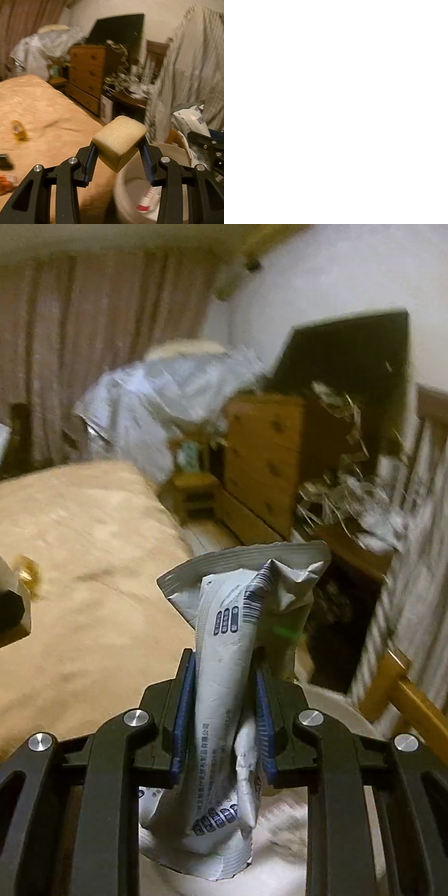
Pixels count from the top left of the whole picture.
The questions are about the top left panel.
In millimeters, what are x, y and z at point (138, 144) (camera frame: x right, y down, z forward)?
(22, 28, 100)

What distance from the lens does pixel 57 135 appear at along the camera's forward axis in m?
0.367

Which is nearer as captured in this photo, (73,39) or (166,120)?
(166,120)

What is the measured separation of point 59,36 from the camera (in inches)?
63.68

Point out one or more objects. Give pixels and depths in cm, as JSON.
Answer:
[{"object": "foam block", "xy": [119, 136], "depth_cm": 9.3}, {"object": "white bin", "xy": [128, 210], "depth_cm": 17.8}, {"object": "bed", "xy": [50, 116], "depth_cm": 45.3}]

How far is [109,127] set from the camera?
97 millimetres

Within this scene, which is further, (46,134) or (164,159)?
(46,134)

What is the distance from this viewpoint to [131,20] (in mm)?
1131

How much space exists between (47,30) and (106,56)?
1.600m

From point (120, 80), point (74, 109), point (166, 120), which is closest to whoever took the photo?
point (74, 109)

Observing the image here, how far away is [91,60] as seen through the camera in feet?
4.131

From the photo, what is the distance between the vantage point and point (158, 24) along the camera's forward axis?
97.9 centimetres

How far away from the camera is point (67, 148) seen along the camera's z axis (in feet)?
1.070

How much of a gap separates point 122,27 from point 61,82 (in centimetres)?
119.3

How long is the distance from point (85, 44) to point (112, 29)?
45.6 centimetres

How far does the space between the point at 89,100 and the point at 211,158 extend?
4.732 ft

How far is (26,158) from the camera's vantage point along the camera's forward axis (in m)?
0.266

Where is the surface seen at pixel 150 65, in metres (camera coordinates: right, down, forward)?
(0.406, -0.499, 1.164)
